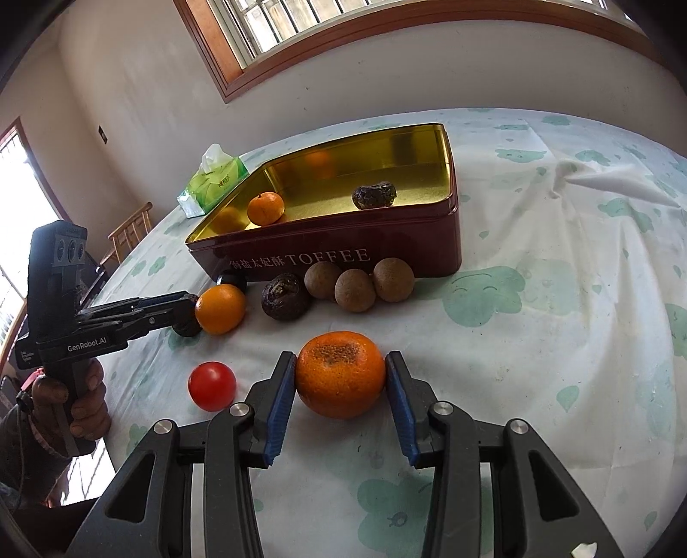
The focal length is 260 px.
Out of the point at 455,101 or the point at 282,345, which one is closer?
the point at 282,345

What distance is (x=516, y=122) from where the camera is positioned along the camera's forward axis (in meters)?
0.298

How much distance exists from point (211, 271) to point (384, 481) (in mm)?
228

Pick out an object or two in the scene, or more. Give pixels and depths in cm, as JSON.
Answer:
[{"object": "orange", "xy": [339, 372], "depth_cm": 10.2}, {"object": "wooden chair", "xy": [128, 227], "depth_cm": 104.8}]

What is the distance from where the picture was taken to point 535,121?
0.287 meters

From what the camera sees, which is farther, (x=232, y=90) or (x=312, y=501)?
(x=232, y=90)

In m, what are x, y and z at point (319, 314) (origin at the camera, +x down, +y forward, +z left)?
(0.014, 0.169, 0.015)

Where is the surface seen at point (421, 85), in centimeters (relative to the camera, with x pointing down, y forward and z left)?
(-51.0, 48.3, -19.7)

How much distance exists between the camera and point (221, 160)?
43.5 cm

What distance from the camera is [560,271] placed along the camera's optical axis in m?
0.122

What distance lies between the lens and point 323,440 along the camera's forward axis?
113 millimetres

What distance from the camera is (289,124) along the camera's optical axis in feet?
2.458

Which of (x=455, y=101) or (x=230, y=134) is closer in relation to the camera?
(x=455, y=101)

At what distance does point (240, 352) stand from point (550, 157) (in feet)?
1.154

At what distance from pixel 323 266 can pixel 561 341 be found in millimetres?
146

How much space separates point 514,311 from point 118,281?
672mm

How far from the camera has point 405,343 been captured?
0.134m

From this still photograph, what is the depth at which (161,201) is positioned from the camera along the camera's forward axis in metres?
1.670
